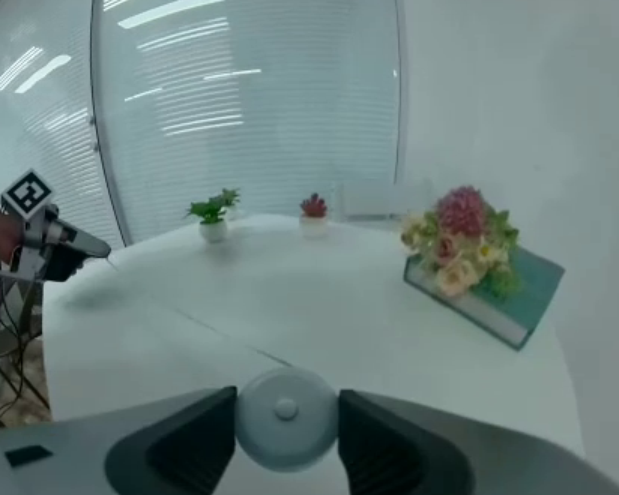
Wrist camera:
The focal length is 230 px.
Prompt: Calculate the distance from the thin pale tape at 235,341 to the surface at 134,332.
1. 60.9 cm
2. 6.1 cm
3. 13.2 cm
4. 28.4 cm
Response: 3

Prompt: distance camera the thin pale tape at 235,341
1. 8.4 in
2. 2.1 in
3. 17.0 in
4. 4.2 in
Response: 1

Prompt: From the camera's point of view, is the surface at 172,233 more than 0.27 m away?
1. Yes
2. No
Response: 1

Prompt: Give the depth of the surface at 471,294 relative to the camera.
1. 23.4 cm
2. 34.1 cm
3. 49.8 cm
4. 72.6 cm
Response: 1

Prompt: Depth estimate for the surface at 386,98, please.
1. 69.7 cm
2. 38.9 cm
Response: 1

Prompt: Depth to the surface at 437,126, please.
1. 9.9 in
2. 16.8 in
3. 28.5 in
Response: 3

